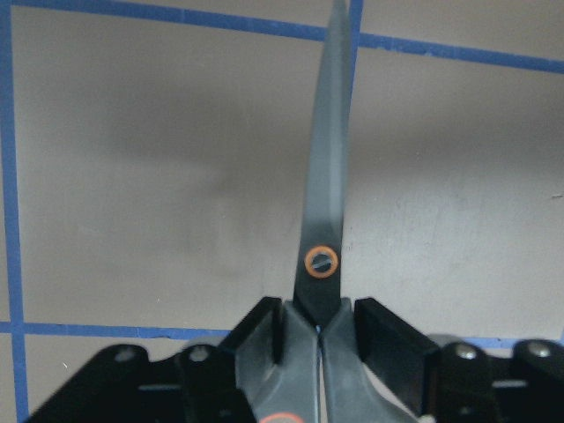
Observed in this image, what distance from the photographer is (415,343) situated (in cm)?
10.9

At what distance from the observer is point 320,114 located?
141mm

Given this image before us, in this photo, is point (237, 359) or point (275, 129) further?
point (275, 129)

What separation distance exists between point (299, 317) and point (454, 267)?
0.25 metres

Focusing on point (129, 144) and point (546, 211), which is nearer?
point (129, 144)

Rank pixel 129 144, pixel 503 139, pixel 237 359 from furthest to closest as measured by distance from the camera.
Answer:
1. pixel 503 139
2. pixel 129 144
3. pixel 237 359

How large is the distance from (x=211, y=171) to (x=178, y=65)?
3.16 inches

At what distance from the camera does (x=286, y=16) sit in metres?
0.30

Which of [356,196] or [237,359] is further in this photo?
[356,196]

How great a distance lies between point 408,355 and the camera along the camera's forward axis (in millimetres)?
110

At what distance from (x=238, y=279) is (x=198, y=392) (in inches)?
9.59

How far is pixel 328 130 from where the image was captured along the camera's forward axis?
0.459 ft

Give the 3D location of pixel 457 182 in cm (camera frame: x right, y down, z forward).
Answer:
(14.1, -2.3, 33.5)

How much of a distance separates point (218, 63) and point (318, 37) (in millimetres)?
77

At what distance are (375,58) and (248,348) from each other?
0.27 m

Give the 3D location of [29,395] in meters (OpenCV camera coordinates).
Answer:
(-0.206, 0.148, 0.326)

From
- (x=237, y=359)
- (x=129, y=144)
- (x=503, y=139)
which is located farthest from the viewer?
(x=503, y=139)

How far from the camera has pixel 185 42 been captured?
0.968ft

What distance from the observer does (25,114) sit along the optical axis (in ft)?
0.96

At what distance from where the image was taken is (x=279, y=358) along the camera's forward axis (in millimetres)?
133

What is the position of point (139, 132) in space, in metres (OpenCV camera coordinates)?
(-0.108, -0.058, 0.302)

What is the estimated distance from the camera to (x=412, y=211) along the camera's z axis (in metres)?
0.34

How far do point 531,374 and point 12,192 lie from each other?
1.096ft
